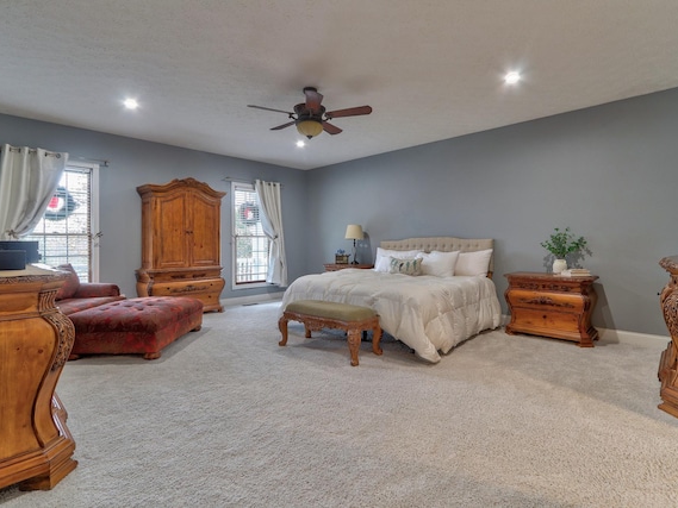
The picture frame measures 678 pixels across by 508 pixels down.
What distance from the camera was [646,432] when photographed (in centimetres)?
203

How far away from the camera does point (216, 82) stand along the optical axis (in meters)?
3.54

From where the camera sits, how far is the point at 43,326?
1.57m

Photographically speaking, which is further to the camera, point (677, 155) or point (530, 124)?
point (530, 124)

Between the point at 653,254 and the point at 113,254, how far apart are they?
6890mm

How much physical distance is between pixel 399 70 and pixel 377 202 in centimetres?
333

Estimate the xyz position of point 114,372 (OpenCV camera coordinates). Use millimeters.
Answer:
(-1941, 1032, 3118)

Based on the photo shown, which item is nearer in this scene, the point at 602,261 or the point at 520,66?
the point at 520,66

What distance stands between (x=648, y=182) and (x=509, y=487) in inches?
155

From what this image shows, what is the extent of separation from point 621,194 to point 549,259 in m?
1.05

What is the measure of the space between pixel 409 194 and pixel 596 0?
3800 millimetres

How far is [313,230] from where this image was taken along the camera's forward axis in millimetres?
7720

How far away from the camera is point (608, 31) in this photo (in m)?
2.67

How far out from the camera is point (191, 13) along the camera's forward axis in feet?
8.18

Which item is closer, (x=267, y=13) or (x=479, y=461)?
(x=479, y=461)

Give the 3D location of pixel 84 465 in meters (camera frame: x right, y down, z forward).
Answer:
(-1.26, 1.04, 1.77)

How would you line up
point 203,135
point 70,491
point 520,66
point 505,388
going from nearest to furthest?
1. point 70,491
2. point 505,388
3. point 520,66
4. point 203,135

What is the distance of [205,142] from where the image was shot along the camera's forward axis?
5.64m

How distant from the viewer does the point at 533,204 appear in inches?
185

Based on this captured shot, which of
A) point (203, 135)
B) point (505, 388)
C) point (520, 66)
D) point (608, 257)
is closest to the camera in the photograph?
point (505, 388)

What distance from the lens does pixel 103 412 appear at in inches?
93.1

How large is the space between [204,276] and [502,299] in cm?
453

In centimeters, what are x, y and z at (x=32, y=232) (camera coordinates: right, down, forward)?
(-396, -28, 466)
